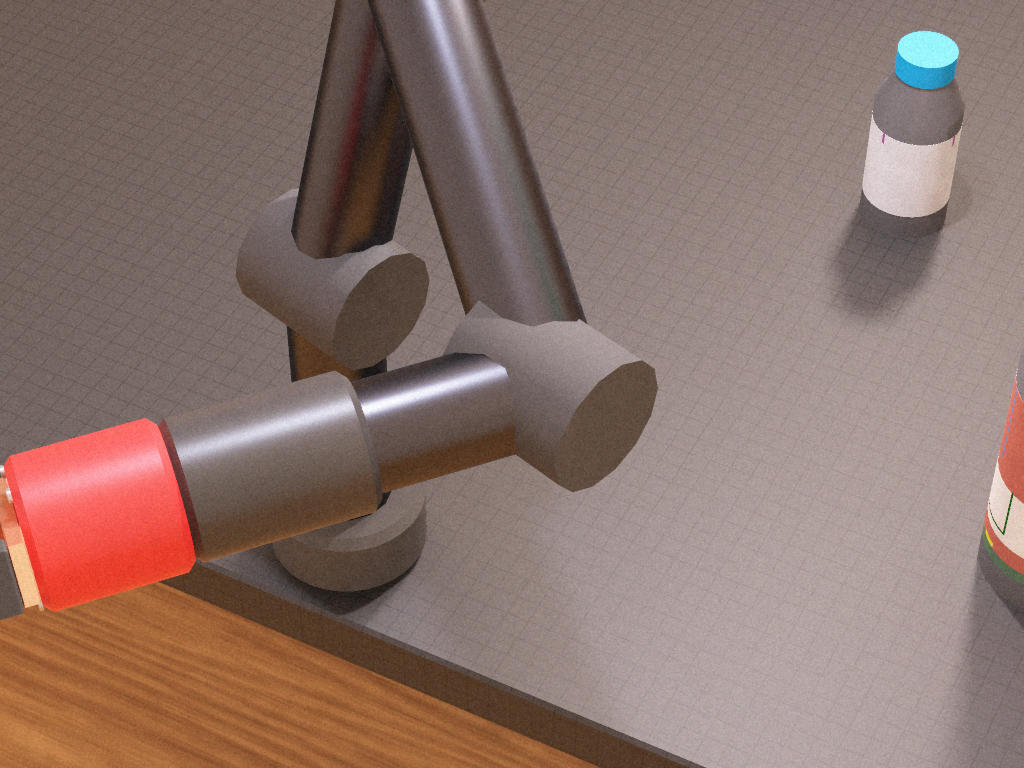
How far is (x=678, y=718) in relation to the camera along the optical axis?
3.346 feet

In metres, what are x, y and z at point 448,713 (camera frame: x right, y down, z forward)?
(-0.048, 0.247, 1.784)

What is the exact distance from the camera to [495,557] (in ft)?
3.555

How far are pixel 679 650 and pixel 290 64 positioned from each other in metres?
0.463

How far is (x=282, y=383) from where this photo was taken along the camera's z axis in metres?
1.162

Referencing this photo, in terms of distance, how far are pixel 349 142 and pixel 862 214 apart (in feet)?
1.343

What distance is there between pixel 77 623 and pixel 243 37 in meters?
0.644

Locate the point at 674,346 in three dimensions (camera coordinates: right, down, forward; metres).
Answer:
(0.081, -0.019, 1.182)

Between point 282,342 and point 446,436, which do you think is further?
point 282,342

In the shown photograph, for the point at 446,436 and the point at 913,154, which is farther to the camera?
the point at 913,154

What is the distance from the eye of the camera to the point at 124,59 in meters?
1.344

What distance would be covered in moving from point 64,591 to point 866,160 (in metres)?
0.574

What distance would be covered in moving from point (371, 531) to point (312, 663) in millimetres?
788

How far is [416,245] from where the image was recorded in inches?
48.58

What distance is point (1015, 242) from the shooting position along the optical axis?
4.060 feet

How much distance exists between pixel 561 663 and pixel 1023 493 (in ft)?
0.696

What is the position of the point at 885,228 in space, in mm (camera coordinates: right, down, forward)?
(194, -81, 1238)

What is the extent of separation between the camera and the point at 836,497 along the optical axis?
1111 millimetres

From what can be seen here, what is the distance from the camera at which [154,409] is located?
1149 millimetres

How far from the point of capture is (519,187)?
0.858 meters
